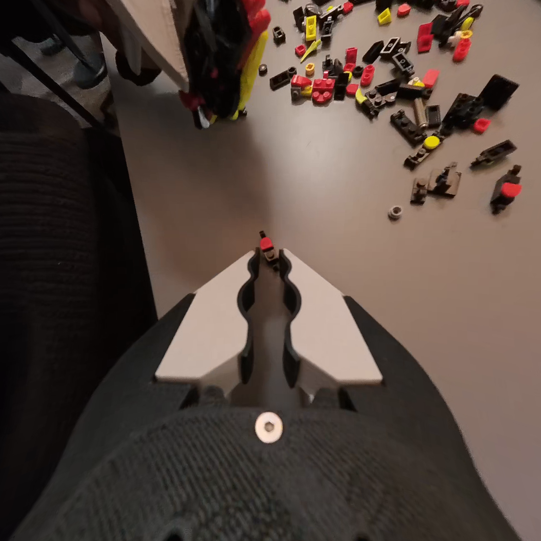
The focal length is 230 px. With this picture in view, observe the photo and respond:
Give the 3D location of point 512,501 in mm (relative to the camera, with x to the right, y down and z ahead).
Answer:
(112, 107, 105)

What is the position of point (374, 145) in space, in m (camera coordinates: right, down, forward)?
(0.074, -0.089, 0.161)

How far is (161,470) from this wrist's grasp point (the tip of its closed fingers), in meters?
0.123

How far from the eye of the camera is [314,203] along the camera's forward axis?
161mm

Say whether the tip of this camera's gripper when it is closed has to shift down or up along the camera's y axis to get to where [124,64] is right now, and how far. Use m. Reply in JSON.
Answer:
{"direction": "up", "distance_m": 0.145}

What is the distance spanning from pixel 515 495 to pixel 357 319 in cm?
12.2

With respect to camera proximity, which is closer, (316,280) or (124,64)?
(316,280)

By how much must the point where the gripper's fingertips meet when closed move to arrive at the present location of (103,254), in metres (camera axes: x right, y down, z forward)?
(-0.122, 0.003, 0.013)

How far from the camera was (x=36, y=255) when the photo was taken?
0.134 m

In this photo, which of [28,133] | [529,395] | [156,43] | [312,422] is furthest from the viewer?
[28,133]

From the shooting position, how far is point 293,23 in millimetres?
204

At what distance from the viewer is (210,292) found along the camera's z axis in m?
0.095

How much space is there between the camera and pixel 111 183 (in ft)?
0.643

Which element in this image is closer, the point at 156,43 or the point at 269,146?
the point at 156,43

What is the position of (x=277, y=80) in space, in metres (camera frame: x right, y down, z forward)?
(0.006, -0.159, 0.190)

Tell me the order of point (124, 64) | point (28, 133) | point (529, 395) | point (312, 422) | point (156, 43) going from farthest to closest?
point (124, 64), point (28, 133), point (529, 395), point (156, 43), point (312, 422)

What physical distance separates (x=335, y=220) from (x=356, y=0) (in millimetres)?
198

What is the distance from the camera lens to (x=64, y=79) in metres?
1.436

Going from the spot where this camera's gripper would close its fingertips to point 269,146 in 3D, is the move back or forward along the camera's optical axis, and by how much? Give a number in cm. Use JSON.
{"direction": "forward", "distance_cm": 2.7}

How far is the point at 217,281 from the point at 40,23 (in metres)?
0.319

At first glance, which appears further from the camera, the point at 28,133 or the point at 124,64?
the point at 124,64

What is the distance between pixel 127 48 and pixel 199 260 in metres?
0.122

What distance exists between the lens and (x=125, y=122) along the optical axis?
0.720 ft

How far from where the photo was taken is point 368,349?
0.236 feet

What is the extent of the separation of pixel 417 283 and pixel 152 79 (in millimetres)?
258

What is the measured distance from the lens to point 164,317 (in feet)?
0.271

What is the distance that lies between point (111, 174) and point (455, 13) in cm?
29.0
